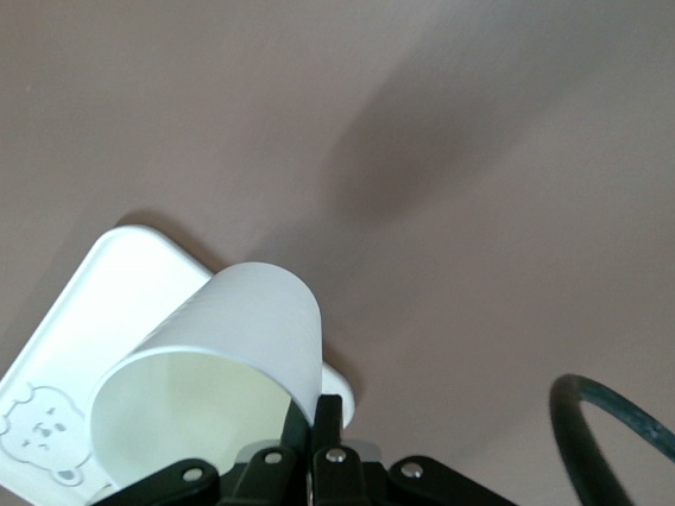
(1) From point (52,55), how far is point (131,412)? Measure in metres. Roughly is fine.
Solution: 0.24
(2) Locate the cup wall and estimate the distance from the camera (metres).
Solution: (248,320), 0.15 m
